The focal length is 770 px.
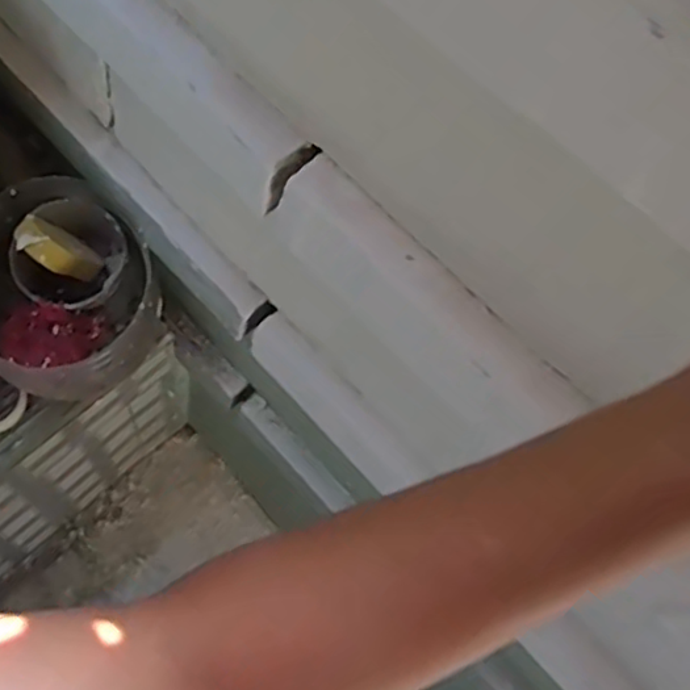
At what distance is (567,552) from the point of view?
0.254 m

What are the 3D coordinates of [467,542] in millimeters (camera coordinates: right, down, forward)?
(38, 64, 266)

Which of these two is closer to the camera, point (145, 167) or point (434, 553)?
point (434, 553)

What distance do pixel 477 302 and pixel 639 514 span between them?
324mm

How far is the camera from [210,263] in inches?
33.11

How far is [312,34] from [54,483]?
87.0 centimetres

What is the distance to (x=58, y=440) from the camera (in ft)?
3.363

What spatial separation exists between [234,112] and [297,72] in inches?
3.25

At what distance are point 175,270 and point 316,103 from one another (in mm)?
344

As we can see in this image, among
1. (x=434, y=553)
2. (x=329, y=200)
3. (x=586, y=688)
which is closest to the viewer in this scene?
(x=434, y=553)

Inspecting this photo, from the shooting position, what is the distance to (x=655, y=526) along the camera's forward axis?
243 millimetres

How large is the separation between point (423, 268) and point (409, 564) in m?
0.325

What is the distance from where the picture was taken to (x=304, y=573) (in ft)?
0.935

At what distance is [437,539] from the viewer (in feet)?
0.888

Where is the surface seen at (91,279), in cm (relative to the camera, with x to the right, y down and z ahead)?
(-33.6, -8.7, 97.8)

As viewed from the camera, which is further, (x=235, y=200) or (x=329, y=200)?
(x=235, y=200)

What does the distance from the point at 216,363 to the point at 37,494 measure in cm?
35.5

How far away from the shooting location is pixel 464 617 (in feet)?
0.883

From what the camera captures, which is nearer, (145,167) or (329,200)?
(329,200)

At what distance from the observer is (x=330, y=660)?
283 millimetres

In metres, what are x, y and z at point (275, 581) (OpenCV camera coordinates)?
(-0.027, 0.086, 0.287)

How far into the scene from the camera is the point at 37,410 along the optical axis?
98.0 cm

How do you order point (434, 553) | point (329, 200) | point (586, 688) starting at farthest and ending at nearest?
point (586, 688) > point (329, 200) > point (434, 553)
